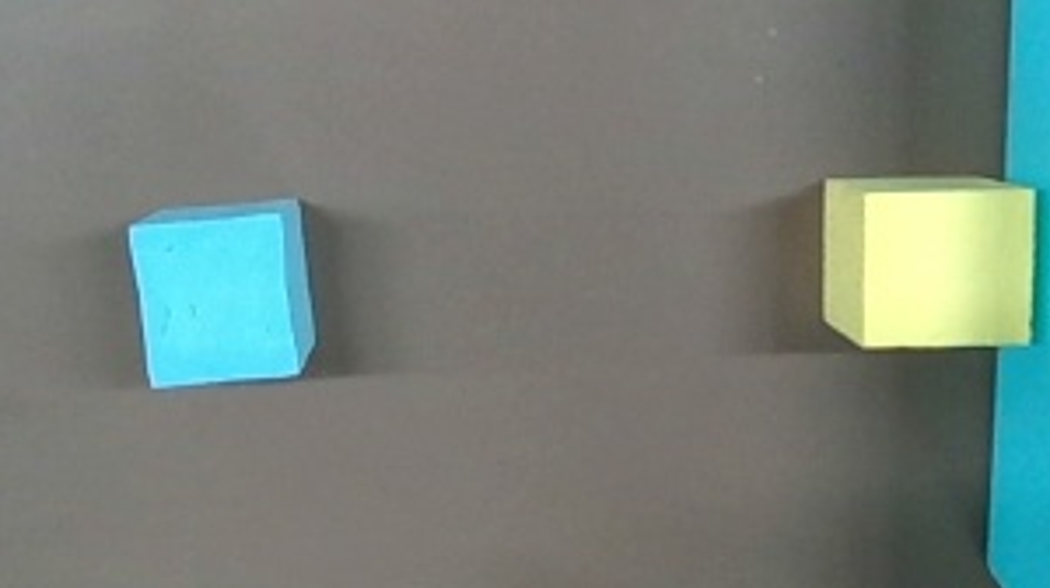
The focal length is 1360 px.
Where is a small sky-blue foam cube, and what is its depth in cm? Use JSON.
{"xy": [225, 313], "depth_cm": 51.1}
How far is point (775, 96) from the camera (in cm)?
55.2
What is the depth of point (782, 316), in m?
0.566
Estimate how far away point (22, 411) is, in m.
0.576
